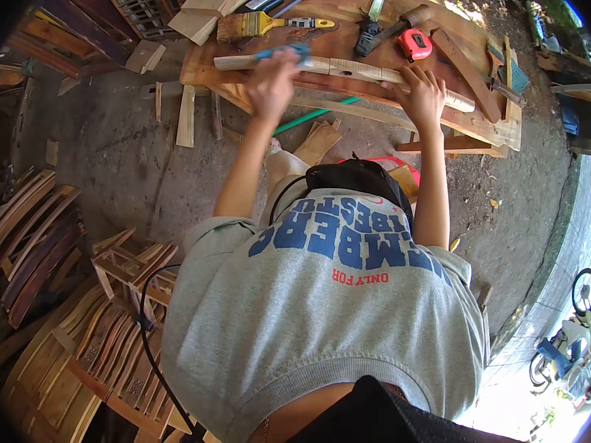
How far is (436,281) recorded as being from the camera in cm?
20.3

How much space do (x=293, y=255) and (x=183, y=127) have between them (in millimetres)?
1371

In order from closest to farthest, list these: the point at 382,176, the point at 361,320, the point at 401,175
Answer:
1. the point at 361,320
2. the point at 382,176
3. the point at 401,175

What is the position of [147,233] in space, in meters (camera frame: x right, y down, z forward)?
(-1.114, 0.084, 1.444)

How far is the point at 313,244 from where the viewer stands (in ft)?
0.719

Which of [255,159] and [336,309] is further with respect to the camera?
[255,159]

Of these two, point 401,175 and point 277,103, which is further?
point 401,175

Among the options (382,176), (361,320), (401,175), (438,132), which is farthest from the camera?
(401,175)

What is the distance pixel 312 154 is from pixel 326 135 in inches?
5.42

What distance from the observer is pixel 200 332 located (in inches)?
6.54

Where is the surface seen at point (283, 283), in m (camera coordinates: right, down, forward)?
(-0.010, 0.054, 0.191)

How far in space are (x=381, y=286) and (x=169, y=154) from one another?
1.515m

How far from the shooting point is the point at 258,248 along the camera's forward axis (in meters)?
0.226

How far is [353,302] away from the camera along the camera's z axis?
19.5 centimetres

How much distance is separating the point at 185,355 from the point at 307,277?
130mm

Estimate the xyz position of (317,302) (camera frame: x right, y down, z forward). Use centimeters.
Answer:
(1.9, 7.1, 18.8)

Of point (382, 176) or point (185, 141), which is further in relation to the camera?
point (185, 141)

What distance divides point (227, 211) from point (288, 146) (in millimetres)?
982

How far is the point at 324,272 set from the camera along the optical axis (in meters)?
0.208

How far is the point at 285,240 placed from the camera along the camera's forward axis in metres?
0.219

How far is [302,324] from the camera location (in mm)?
175

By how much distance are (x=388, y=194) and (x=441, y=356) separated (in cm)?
28.9

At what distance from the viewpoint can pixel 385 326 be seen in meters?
0.177
